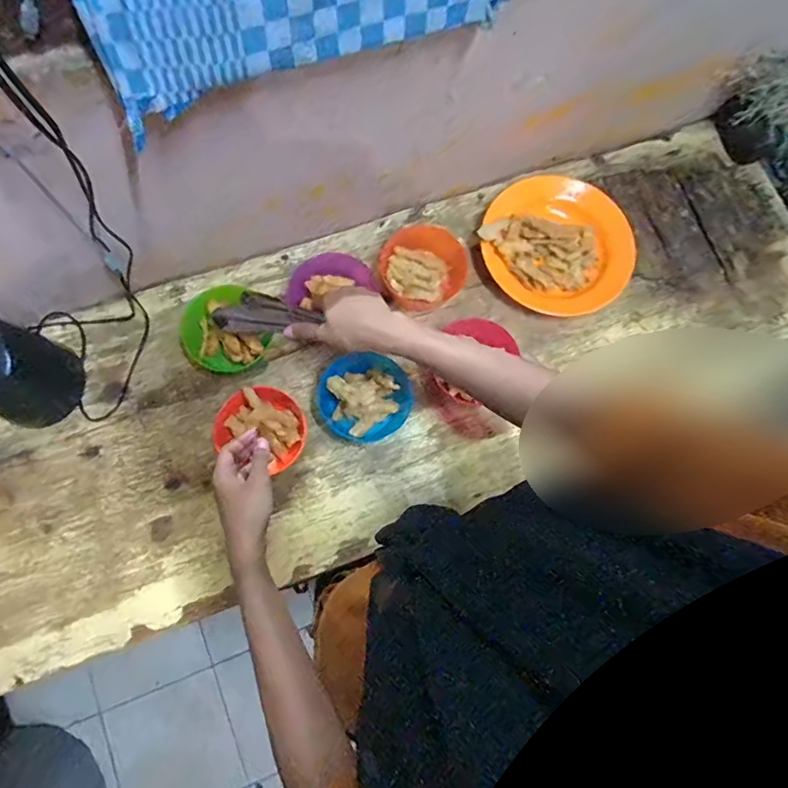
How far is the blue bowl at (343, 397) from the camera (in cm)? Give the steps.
Endpoints: (313, 398), (415, 398)
Real size ~ 13.2 cm
Apparent size = 415 - 313 = 102 px
Focal length ~ 480 px
Distance = focal length * real size / apparent size = 480 * 13.2 / 102 = 62.1 cm
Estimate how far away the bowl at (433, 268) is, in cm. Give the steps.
Endpoints: (376, 268), (469, 267)
Real size ~ 12.9 cm
Apparent size = sqrt((469 - 376)**2 + (268 - 267)**2) = 93 px
Distance = focal length * real size / apparent size = 480 * 12.9 / 93 = 66.6 cm
